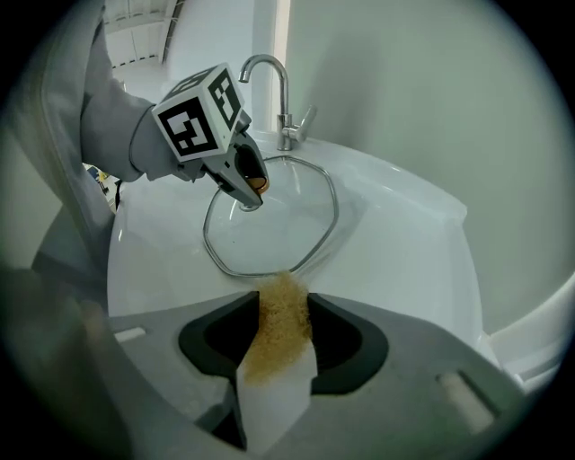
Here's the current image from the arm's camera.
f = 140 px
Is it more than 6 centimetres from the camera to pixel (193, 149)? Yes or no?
yes

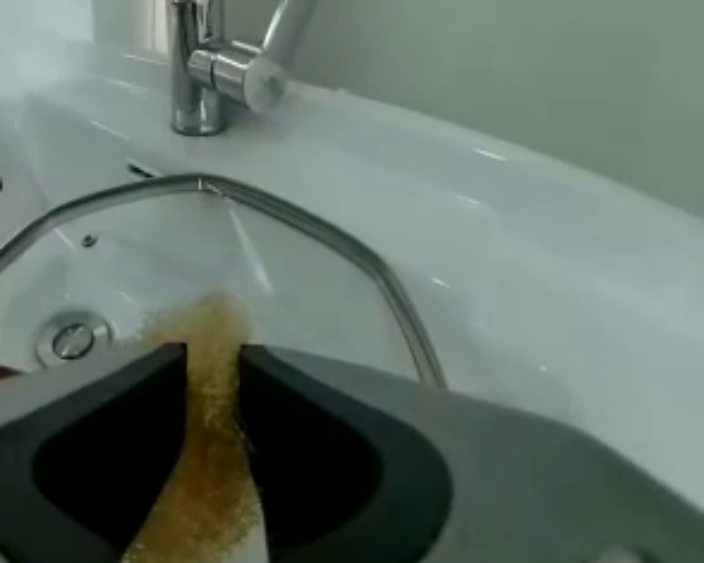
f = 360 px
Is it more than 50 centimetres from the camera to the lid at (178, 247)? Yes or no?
no

